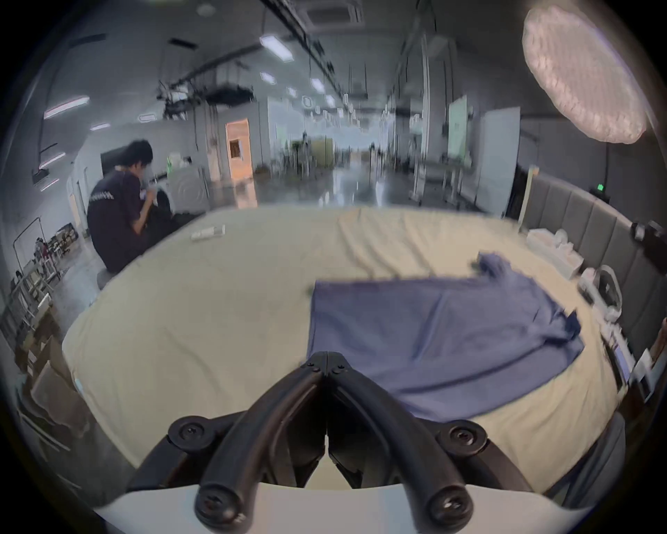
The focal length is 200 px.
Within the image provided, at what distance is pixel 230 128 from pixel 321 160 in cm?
372.8

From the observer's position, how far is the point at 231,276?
0.466 meters

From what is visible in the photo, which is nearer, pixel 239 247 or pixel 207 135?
pixel 239 247

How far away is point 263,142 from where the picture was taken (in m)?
5.753

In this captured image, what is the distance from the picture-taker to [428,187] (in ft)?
13.527

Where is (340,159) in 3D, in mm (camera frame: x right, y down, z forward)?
(229, -3709, 6120)

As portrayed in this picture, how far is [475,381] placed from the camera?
0.217 metres

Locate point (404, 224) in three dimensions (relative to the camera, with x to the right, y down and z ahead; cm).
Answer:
(27.7, -16.9, 73.1)

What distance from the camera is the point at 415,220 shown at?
2.563ft

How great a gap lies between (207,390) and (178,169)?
2583 mm

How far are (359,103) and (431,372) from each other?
7636mm

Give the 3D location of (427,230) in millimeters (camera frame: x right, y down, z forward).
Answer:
(355, -142, 685)

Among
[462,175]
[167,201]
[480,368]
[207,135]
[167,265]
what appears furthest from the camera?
[207,135]

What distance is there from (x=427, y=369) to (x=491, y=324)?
7.42 inches

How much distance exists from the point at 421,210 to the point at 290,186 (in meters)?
4.113

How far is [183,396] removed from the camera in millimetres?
201

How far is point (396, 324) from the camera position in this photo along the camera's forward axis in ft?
1.082

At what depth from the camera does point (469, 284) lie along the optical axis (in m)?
0.411

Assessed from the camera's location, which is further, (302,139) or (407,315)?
(302,139)

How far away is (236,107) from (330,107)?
11.443 ft

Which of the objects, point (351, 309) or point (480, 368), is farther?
point (351, 309)

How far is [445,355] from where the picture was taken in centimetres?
26.6

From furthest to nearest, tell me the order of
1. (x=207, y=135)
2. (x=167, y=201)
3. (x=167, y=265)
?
1. (x=207, y=135)
2. (x=167, y=201)
3. (x=167, y=265)
